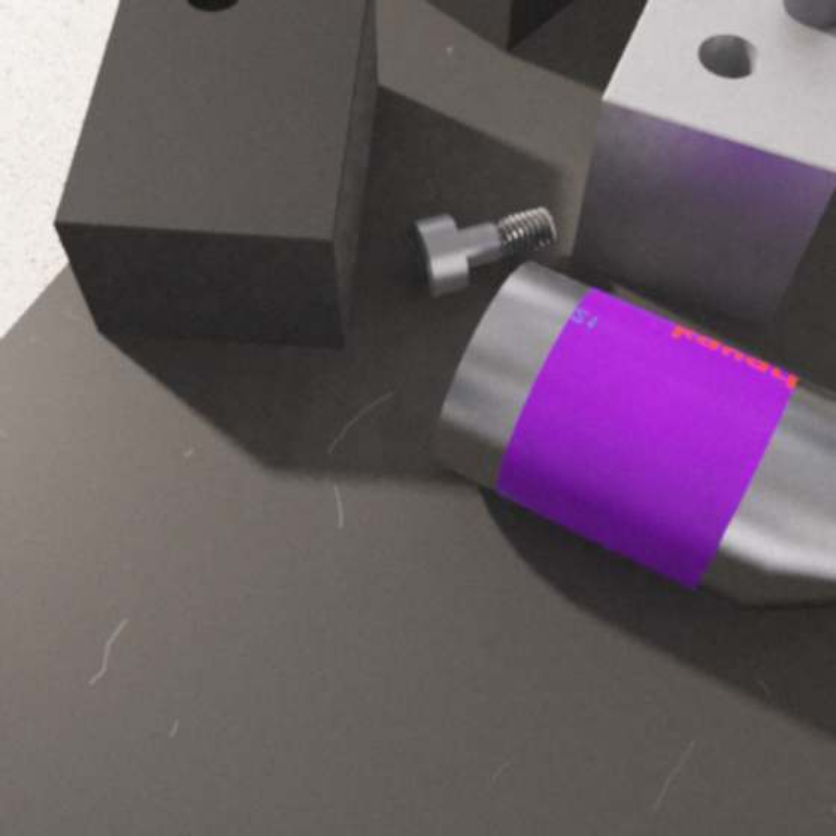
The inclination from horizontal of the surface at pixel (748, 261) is 90°.
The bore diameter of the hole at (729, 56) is 0.014 m.
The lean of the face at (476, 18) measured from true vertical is 0°.
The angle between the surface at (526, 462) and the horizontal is 67°.
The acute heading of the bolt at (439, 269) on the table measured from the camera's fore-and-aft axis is 71°.
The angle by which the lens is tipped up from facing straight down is 29°.
